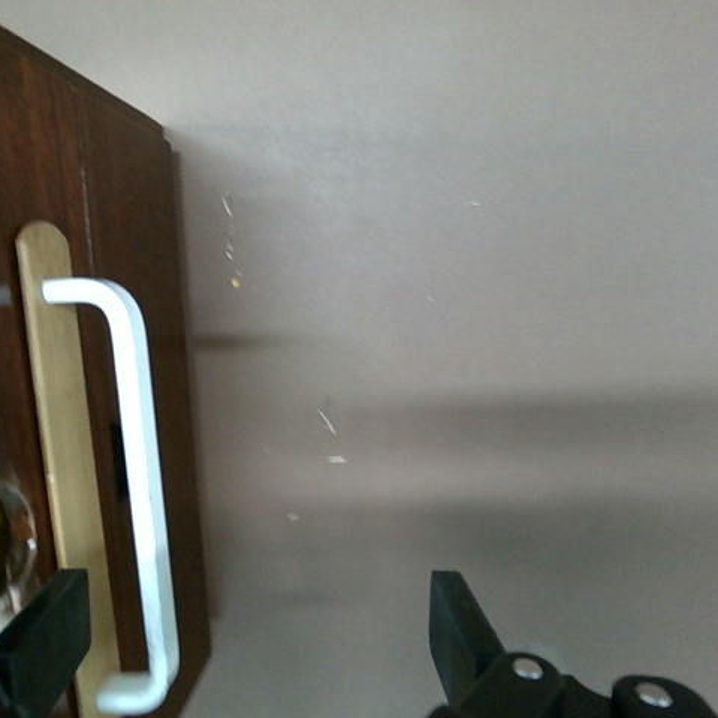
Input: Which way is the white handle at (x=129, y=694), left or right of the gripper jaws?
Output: left
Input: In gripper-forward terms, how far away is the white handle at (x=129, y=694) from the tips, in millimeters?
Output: 45 mm
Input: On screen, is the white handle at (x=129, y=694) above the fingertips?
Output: no
